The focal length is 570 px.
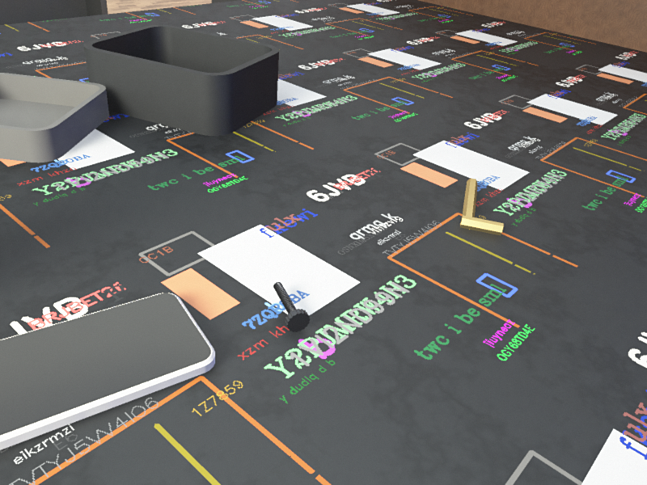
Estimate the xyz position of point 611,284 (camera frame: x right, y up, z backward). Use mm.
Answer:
(204, -30, -404)

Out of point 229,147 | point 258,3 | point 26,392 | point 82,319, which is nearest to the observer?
point 26,392

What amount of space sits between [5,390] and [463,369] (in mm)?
236

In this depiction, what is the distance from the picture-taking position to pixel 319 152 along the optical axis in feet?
1.823

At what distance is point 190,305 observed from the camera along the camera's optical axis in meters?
0.348

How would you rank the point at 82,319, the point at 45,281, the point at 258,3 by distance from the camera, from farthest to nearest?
1. the point at 258,3
2. the point at 45,281
3. the point at 82,319

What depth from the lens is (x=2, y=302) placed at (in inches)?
13.23

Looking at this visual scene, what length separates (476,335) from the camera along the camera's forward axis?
34.7 centimetres

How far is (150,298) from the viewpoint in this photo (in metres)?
0.338

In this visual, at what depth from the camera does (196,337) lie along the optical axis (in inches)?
12.33

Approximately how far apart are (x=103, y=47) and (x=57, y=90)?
68 mm

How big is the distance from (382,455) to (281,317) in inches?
4.29

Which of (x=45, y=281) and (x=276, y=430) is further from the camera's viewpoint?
(x=45, y=281)

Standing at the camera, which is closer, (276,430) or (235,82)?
(276,430)

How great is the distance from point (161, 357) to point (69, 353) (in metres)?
0.047

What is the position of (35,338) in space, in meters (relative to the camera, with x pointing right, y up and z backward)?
(-0.153, -0.051, -0.303)

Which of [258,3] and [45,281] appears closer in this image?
[45,281]

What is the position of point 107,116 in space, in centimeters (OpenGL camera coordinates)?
(-22.1, 12.8, -58.2)

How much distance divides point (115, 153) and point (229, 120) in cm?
11.5

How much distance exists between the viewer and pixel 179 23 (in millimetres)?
952

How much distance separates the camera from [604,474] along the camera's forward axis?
0.886 feet

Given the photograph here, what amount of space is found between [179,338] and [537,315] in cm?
22.4

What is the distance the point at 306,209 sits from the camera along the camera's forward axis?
0.459 m
